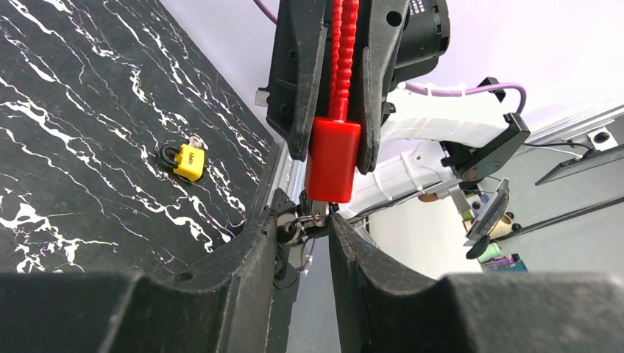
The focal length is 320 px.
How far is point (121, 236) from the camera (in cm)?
36.2
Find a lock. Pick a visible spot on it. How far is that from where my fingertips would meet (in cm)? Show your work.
Where the fingertips would meet: pixel (301, 217), depth ≈ 14.9 cm
Lock: pixel (189, 158), depth ≈ 47.1 cm
Forward = object depth − fingertip depth = 47.1 − 14.9 = 32.2 cm
Right of the fingertips ≈ -17.1 cm
Down from the fingertips ≈ -4.9 cm
Total distance = √(forward² + right² + down²) = √(32.2² + (-17.1)² + (-4.9)²) = 36.8 cm
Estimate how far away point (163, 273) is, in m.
0.387
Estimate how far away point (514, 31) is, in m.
0.630
